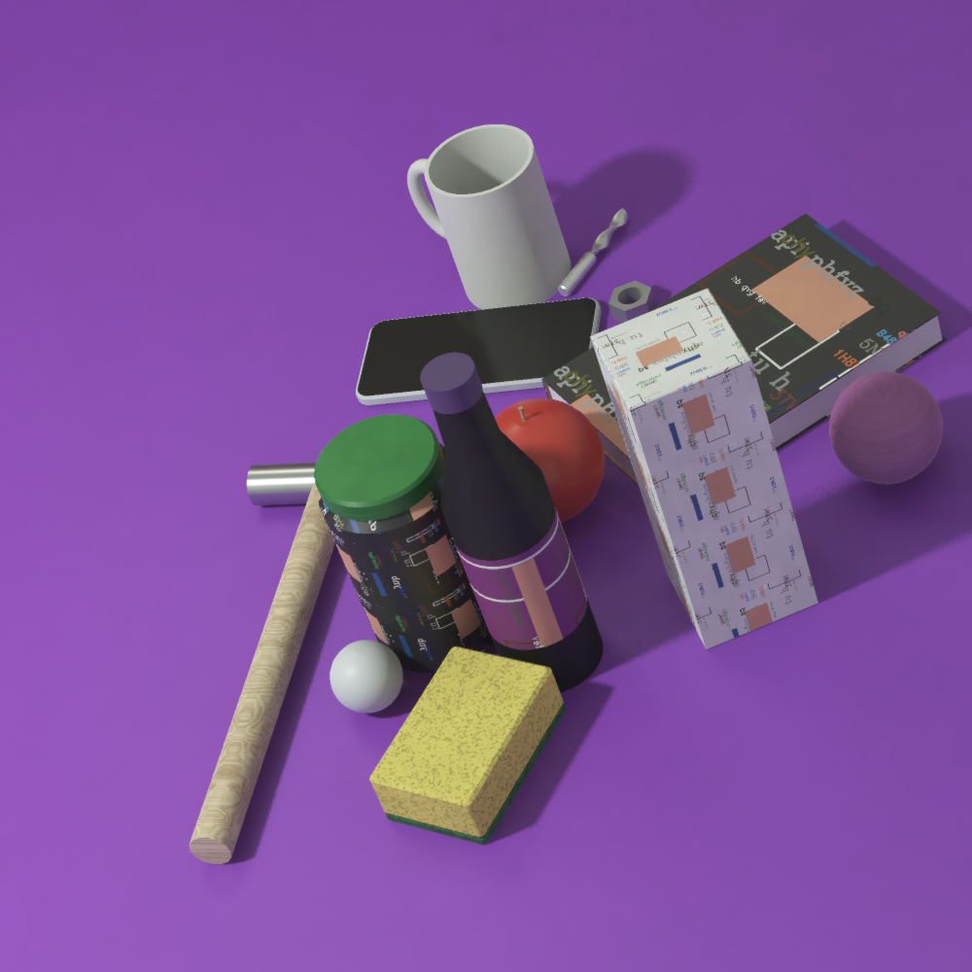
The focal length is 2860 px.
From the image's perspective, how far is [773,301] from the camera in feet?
5.946

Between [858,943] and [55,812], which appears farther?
[55,812]

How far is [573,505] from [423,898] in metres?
0.276

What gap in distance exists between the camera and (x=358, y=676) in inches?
65.21

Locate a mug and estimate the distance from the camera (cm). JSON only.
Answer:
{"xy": [494, 215], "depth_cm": 185.4}

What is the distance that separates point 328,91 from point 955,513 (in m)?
0.693

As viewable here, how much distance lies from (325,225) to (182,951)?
2.060ft

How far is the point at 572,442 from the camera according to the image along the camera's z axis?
171.3 cm

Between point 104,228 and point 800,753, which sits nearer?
point 800,753

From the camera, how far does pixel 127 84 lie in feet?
7.322

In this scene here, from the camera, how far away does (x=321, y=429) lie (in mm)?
1879

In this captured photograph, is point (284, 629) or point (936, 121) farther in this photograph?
point (936, 121)

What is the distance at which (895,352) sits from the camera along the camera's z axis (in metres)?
1.764

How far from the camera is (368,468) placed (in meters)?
1.616

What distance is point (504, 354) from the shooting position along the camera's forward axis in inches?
73.62

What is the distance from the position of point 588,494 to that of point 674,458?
0.182 meters

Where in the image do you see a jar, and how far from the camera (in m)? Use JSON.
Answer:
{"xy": [399, 538], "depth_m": 1.610}

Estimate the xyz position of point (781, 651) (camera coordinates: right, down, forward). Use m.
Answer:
(0.168, 0.095, 1.634)

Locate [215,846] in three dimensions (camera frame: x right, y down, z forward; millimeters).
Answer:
(-153, 204, 1620)
